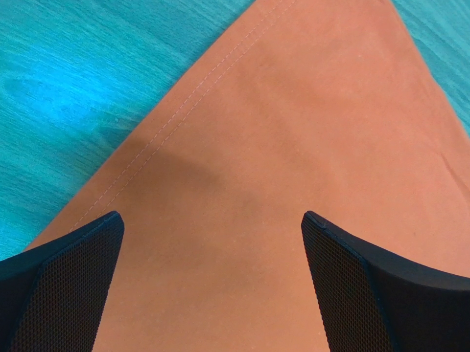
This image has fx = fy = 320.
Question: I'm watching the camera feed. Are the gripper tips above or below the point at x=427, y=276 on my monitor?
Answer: above

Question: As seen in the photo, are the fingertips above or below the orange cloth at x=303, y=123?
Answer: below

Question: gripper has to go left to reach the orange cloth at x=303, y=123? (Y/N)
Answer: N

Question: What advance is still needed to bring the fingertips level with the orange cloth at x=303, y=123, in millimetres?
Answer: 91

